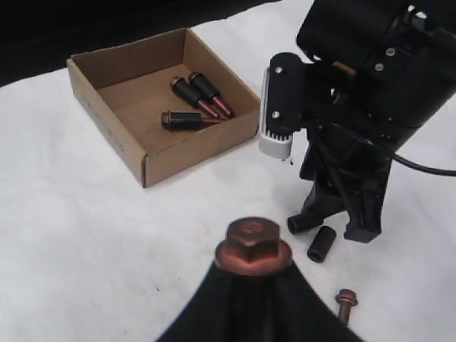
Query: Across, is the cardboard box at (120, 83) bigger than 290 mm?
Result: no
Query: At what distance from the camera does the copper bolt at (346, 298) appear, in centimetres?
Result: 37.8 cm
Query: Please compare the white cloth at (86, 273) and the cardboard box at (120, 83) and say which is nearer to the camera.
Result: the white cloth
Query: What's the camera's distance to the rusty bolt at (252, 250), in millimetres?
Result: 101 mm
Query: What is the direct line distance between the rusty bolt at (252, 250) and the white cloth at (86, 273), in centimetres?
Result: 29.6 cm
